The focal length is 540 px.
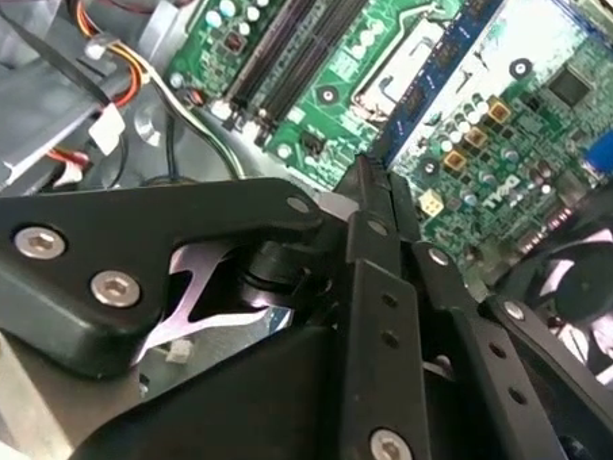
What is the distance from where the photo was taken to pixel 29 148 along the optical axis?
0.660 feet

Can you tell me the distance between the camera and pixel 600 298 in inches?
9.08

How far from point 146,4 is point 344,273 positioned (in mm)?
255

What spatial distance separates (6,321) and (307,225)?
61 millimetres

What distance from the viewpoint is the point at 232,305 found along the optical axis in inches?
4.46

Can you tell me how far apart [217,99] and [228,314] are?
205 millimetres

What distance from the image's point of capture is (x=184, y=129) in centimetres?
33.1

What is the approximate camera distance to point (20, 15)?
249mm

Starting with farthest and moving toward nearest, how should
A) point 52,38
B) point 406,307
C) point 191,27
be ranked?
point 191,27
point 52,38
point 406,307

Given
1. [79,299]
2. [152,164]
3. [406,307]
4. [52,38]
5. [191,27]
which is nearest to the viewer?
[79,299]

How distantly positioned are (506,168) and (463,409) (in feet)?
0.847

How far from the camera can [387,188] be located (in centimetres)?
15.5

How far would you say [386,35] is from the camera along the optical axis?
28.1 centimetres

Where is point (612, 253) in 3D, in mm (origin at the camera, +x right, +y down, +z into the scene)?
(142, 11, 240)

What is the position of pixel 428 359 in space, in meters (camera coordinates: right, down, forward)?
(0.024, 0.025, 0.104)

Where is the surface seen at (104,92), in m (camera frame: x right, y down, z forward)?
(-0.096, -0.066, 0.259)

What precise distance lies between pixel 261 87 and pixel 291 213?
0.196 m

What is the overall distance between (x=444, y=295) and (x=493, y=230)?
24.5 cm

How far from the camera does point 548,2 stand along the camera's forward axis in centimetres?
26.6

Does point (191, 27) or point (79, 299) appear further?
point (191, 27)

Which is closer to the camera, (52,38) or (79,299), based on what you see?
(79,299)

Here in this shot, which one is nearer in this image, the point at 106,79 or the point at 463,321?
the point at 463,321

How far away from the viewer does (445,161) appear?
0.310 metres
